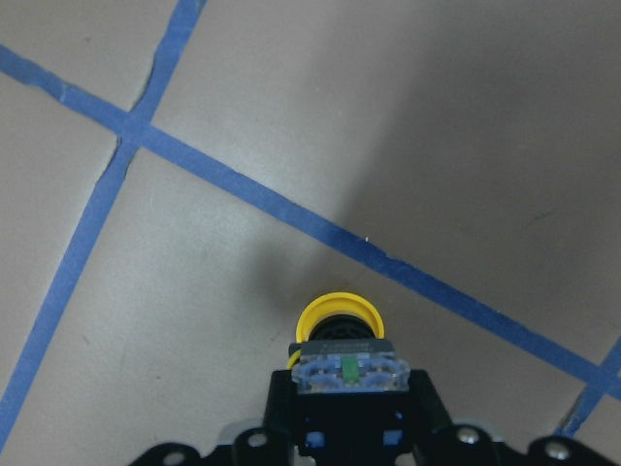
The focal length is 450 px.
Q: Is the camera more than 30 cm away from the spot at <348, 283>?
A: No.
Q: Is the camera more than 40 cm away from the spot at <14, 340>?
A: No.
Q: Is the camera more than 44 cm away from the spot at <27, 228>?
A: No.
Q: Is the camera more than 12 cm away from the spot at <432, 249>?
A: Yes.
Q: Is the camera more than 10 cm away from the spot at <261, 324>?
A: Yes.
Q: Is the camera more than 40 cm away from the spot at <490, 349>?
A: No.
